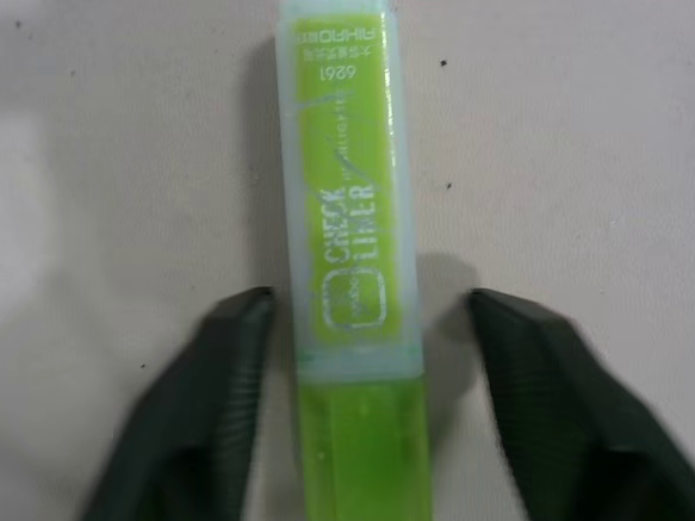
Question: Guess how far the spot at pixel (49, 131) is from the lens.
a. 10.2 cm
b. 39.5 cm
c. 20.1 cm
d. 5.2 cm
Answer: a.

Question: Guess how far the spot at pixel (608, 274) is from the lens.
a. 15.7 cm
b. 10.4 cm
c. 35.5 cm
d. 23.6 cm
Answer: b.

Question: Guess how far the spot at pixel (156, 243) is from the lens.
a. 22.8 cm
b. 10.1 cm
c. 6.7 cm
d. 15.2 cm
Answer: b.

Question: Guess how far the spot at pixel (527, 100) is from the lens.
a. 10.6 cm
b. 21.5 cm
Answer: a.

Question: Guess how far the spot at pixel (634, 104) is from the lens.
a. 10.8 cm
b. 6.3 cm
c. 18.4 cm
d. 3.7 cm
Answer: a.

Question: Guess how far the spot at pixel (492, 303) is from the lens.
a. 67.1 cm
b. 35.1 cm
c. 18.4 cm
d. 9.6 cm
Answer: d.

